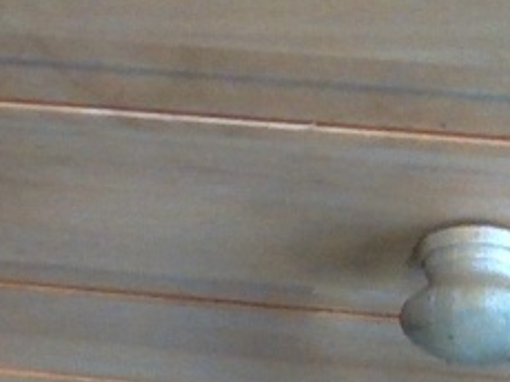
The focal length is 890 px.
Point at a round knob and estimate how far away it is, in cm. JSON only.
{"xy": [475, 314], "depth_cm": 13.3}
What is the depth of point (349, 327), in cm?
18.6
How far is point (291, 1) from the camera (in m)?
0.11
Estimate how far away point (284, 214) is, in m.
0.15
